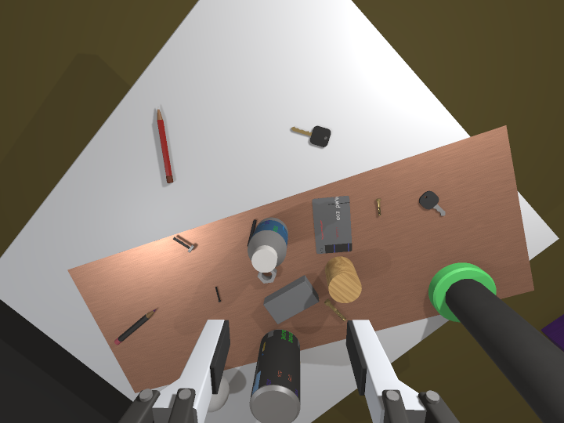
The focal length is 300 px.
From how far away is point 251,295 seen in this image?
488 millimetres

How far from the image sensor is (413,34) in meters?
1.22

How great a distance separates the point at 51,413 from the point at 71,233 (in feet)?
1.24

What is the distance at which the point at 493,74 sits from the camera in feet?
4.06

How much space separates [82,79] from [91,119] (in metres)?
0.17

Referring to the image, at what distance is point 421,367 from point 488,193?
4.965ft

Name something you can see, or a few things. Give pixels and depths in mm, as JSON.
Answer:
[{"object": "bottle", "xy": [268, 244], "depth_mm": 370}, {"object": "bolt", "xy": [378, 206], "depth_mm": 435}, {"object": "card", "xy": [332, 224], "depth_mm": 450}, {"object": "key", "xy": [316, 135], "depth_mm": 418}, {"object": "nut", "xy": [266, 278], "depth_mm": 470}, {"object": "cylinder", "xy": [342, 280], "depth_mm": 409}]

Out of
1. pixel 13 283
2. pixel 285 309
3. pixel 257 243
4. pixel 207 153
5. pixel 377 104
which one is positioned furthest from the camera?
pixel 13 283

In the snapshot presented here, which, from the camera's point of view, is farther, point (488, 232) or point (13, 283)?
point (13, 283)

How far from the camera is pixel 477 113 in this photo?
1.28 m

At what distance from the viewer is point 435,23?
1204 mm

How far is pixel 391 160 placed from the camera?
423 millimetres

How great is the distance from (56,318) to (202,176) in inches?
14.35

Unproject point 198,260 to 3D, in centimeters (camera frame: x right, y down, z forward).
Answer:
(-13.1, 7.7, 47.7)

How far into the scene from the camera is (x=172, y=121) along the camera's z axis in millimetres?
426

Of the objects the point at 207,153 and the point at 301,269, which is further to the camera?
the point at 301,269

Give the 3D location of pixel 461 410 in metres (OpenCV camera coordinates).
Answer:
(0.978, 1.084, 1.653)

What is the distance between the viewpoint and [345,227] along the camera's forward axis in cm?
45.0
